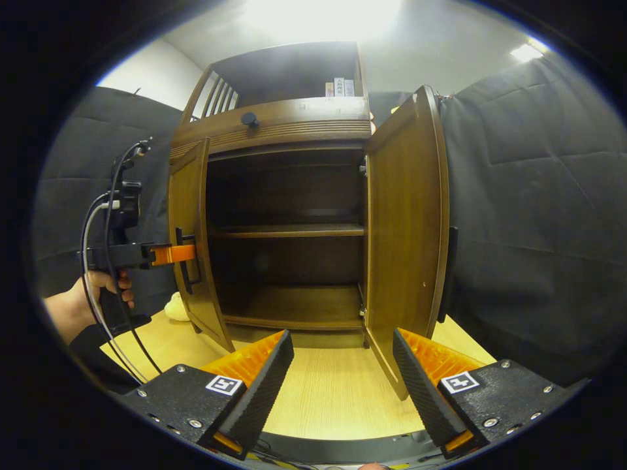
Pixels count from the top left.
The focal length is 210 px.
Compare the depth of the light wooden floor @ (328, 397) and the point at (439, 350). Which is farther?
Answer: light wooden floor @ (328, 397)
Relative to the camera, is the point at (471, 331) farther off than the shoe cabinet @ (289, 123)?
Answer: Yes
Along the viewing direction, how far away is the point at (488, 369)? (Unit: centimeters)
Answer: 4.9
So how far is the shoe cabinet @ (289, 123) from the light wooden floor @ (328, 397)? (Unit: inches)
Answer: 27.0
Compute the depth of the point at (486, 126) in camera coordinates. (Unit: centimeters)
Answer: 58.9
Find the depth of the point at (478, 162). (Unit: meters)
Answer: 0.679
